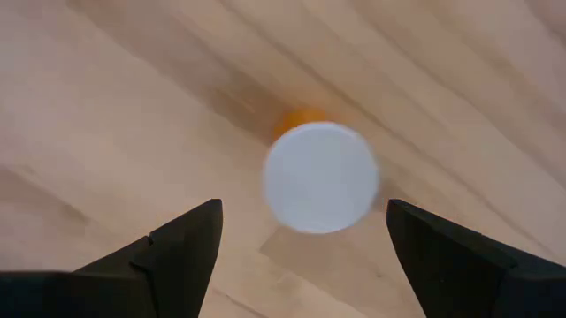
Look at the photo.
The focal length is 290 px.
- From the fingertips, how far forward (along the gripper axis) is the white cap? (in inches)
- about 0.2 inches
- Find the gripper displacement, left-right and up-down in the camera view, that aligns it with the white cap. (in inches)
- 0.2 inches right and 0.5 inches up
